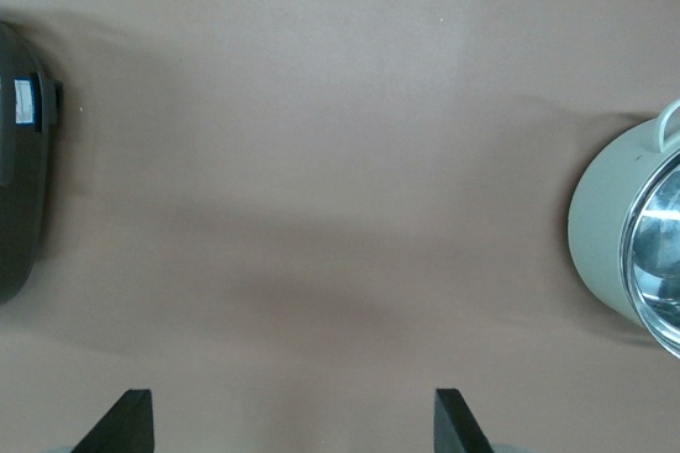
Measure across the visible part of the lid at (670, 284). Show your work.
Physical size ~ 18.5 cm
Endpoints: (670, 163), (670, 351)
Size in pixels = 351 - 163 = 188 px
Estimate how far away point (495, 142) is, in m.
0.571
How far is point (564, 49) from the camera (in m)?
0.546
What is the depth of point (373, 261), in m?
0.607
